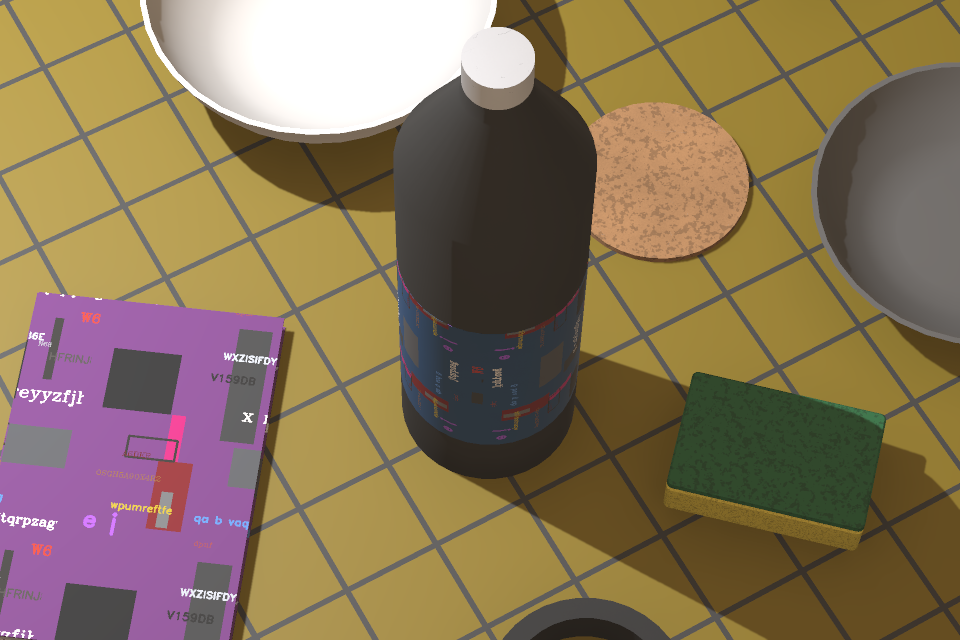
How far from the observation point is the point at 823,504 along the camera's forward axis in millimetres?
1262

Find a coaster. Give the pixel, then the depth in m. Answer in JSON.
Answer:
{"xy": [665, 182], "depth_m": 1.378}

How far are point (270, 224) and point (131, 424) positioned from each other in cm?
13.9

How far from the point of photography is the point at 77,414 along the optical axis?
130.2 centimetres

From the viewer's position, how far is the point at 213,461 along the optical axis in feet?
4.235

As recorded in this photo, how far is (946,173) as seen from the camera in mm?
1382

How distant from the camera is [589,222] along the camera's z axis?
1.136 meters

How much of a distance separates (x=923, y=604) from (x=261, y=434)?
0.338 metres

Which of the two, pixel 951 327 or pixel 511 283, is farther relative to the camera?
pixel 951 327

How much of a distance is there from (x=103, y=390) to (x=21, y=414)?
0.139 ft

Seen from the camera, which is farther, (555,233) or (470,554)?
(470,554)

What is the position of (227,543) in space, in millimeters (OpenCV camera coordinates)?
(-124, 110, 1270)

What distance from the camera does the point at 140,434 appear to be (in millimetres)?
1297

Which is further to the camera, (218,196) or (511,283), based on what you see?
(218,196)

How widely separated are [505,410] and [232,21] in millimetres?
316

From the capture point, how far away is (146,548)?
1268mm

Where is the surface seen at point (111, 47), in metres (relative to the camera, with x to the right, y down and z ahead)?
(-0.202, -0.149, 1.420)

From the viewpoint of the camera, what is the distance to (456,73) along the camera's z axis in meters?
1.339
